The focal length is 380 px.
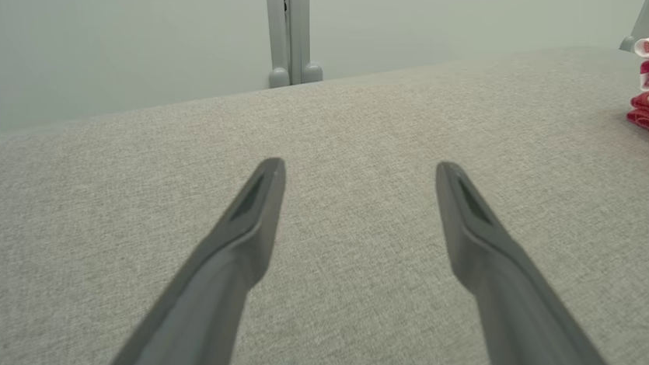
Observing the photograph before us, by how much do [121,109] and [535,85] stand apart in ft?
2.123

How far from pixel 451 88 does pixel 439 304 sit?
0.250 m

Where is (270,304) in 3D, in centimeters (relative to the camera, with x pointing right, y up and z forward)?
(-2.3, -5.3, 17.1)

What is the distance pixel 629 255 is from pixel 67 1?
717 mm

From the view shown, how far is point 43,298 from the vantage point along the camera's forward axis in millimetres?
173

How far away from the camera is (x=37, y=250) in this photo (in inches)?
7.65

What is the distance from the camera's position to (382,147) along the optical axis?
267 millimetres

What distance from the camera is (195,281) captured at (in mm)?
70

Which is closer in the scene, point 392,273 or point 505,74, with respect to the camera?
point 392,273

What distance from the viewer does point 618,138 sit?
28.2 cm

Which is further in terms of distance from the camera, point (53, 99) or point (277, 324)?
point (53, 99)

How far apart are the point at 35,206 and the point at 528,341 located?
25.2 cm

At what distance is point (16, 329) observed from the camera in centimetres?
16.2

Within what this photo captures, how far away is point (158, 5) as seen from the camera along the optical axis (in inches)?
23.53

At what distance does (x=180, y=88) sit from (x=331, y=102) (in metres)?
0.452

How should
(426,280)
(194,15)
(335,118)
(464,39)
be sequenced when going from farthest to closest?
(464,39) → (194,15) → (335,118) → (426,280)

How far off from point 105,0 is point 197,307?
66.0 cm

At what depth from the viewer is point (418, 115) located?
0.309m

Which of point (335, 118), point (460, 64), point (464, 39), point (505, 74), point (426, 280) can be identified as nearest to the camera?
point (426, 280)

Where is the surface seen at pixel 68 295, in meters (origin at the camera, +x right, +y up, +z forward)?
(-0.112, -0.049, 0.174)

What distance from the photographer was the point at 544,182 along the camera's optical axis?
23.7cm

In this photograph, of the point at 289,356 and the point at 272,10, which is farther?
the point at 272,10

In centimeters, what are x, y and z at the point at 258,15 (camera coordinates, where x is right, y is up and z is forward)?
(-11.6, 29.6, 65.8)
